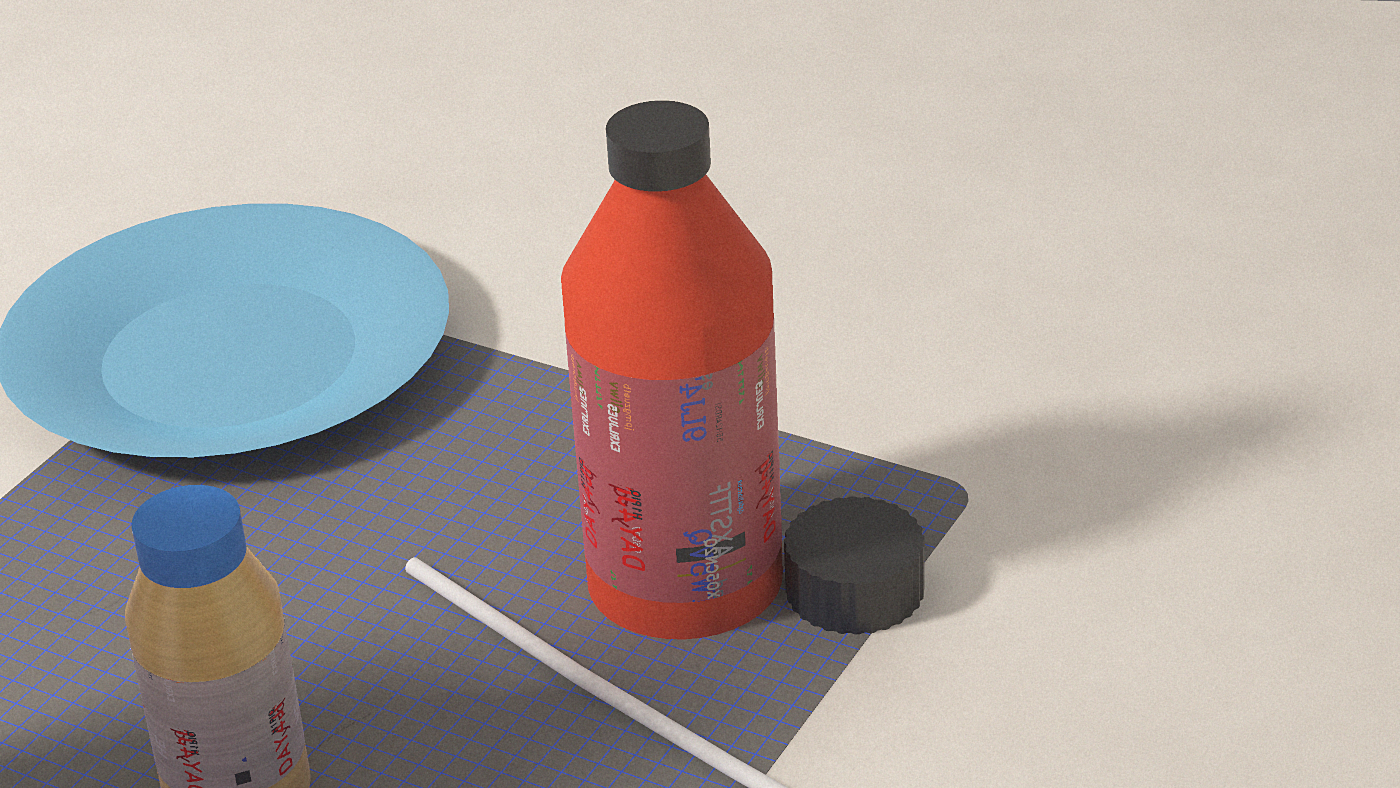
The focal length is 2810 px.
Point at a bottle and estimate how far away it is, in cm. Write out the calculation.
Location: (211, 649)
Edge pixels: (132, 656), (285, 629)
Size in the image = sqrt((285 - 132)^2 + (656 - 629)^2) = 155 px
Actual size ≈ 4.3 cm
Depth = focal length * actual size / size in the image = 2810 * 4.3 / 155 = 78.0 cm
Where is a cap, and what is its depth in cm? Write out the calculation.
Location: (854, 565)
Edge pixels: (785, 565), (924, 565)
Size in the image = 924 - 785 = 139 px
Actual size ≈ 4.4 cm
Depth = focal length * actual size / size in the image = 2810 * 4.4 / 139 = 88.9 cm
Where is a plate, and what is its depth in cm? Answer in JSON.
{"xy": [222, 330], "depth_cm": 103.1}
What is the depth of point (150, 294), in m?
1.049
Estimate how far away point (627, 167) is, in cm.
80.6
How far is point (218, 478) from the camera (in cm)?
96.4
